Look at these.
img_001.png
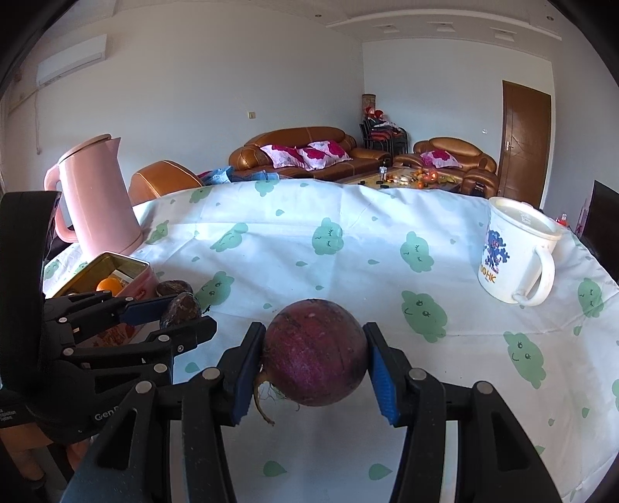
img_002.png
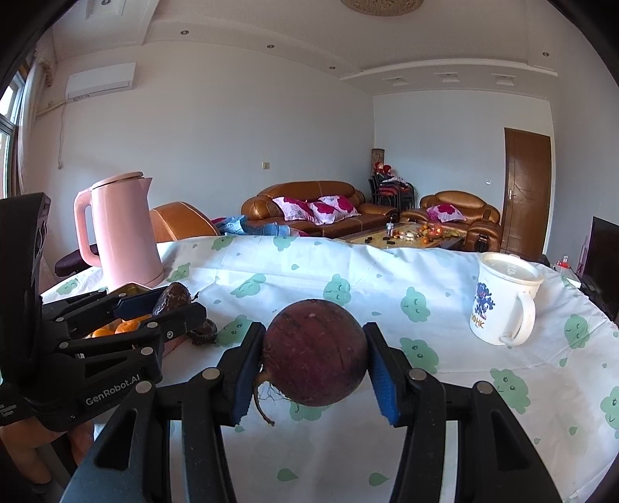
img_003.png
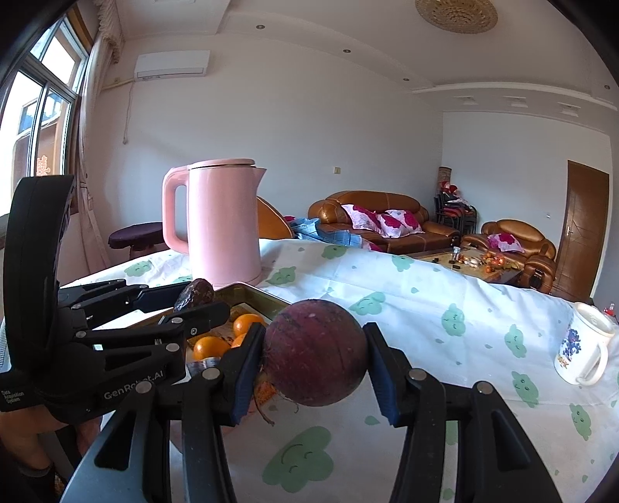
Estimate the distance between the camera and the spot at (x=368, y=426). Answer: Approximately 17 cm.
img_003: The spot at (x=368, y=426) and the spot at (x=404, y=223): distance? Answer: I get 294 cm.
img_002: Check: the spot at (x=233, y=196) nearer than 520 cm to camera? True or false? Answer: true
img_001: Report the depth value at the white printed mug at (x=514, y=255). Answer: It's about 17 cm away.
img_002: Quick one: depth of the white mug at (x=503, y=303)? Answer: Its depth is about 20 cm.
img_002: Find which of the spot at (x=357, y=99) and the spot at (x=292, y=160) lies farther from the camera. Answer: Farther: the spot at (x=357, y=99)
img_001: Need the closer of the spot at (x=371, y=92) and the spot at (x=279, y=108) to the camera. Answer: The spot at (x=279, y=108) is nearer.
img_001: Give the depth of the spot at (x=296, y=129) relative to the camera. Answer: Its depth is about 276 cm.
